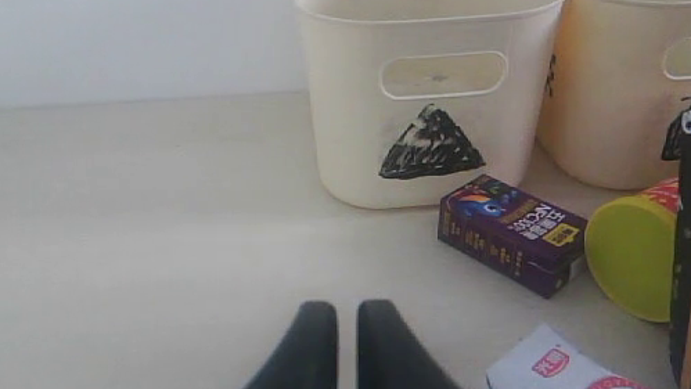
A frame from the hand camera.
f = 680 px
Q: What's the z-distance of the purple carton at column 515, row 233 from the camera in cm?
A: 40.1 cm
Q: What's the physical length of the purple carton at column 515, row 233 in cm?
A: 9.1 cm
